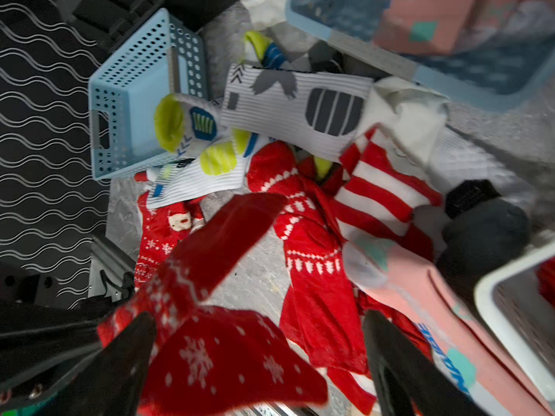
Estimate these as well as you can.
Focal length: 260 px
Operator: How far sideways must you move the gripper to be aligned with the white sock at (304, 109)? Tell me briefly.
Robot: Roughly 44 millimetres right for the white sock at (304, 109).
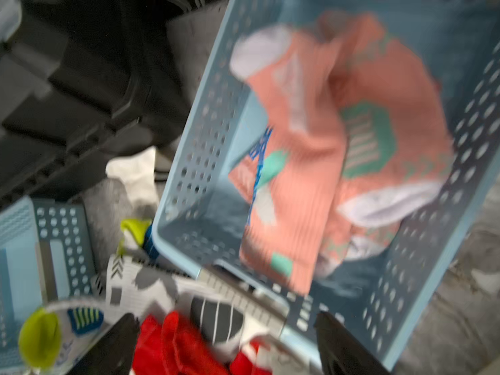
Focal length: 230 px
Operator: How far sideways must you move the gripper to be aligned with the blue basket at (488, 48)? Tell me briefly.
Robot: Roughly 209 millimetres right for the blue basket at (488, 48).
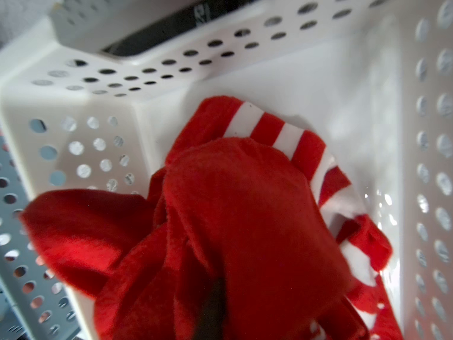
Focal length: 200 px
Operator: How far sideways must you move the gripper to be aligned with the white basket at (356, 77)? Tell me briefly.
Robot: Roughly 67 millimetres right for the white basket at (356, 77).
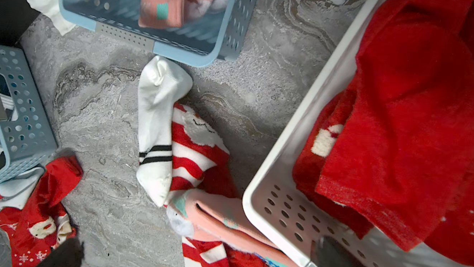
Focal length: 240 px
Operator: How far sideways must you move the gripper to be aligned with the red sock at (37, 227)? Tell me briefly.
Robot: Roughly 276 millimetres left for the red sock at (37, 227).
